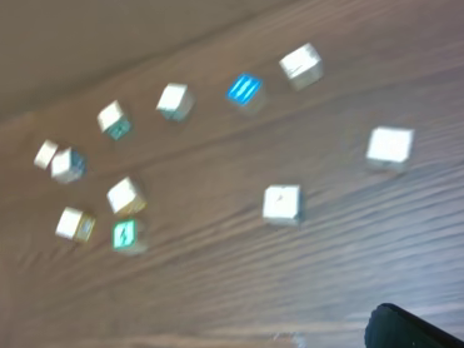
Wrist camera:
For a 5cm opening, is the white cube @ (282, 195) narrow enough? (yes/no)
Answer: Yes.
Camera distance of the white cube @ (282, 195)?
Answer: 39.2cm or so.
